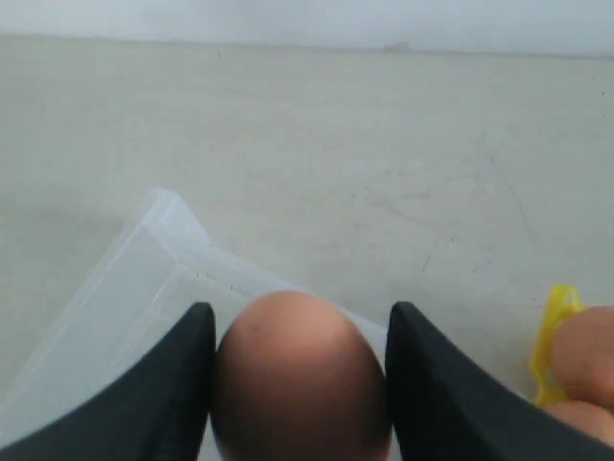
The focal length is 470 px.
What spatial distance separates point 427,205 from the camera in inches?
13.63

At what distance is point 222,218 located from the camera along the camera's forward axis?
0.375m

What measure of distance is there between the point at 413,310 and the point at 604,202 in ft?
0.895

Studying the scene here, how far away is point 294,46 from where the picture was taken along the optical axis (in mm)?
429

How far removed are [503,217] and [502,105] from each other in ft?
0.330

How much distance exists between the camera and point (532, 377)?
0.275 meters

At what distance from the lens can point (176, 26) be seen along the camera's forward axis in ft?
1.437

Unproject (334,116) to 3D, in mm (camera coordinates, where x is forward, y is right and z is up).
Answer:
(402, 24, 80)

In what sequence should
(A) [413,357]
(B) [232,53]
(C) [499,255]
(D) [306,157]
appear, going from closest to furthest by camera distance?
(A) [413,357]
(C) [499,255]
(D) [306,157]
(B) [232,53]

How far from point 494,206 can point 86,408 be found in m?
0.312

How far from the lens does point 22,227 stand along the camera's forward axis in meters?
0.411

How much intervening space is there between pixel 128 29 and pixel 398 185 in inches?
11.85

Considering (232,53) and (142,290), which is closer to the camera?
(142,290)

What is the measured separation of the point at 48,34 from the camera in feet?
1.626

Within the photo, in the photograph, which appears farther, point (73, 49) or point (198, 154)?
point (73, 49)

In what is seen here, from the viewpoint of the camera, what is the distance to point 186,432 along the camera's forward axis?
0.091 m

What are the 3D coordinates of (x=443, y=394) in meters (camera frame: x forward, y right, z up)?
(0.082, 0.024, -0.032)

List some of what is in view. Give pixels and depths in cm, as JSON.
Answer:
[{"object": "tray", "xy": [555, 327], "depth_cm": 24.0}]
